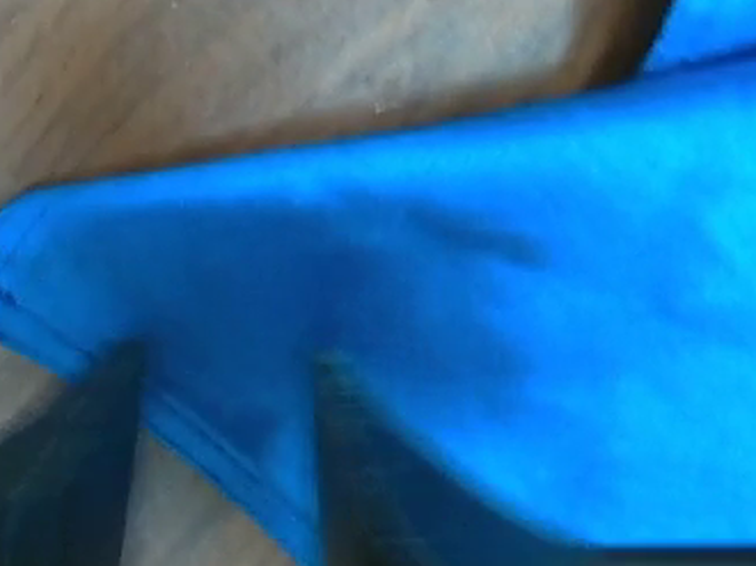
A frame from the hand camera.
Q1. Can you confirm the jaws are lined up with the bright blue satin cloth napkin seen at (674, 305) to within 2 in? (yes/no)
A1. No

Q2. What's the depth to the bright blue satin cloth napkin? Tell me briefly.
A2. Roughly 5.9 in from the viewpoint.

